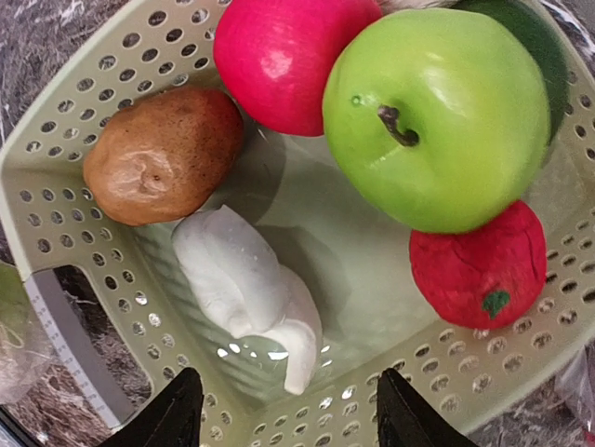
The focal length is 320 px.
Report the brown potato's offset above or below the gripper's aim line in the tool frame. Roughly is fine. Reply in plain English. Answer: For the arm to point straight at the brown potato, its up/down shift in the gripper's own frame is 0.06 m up.
From the camera, how far is the white vegetable at column 251, row 295? Roughly is fine. Reply in plain English. Answer: Looking through the camera, the white vegetable at column 251, row 295 is about 0.12 m away.
How far forward of the tool tip is the brown potato, along the tool axis? Roughly is fine. Reply in plain English. Answer: In the gripper's forward direction, the gap from the tips to the brown potato measures 0.06 m.
How far apart sideways are the gripper tips and the green apple at column 437, row 109, and in what direction? Roughly is fine. Reply in plain English. Answer: Relative to the jaws, the side-to-side position of the green apple at column 437, row 109 is 0.04 m right.
How far are the tips of the gripper jaws from the red apple at column 277, row 50? Roughly is fine. Reply in plain English. Answer: The distance separating the red apple at column 277, row 50 from the fingertips is 0.11 m.
Give the lateral move that would center the gripper on the small red fruit at column 480, row 278. Roughly is fine. Reply in plain English. Answer: For the fingers to line up with the small red fruit at column 480, row 278, the hand should shift 0.07 m right.
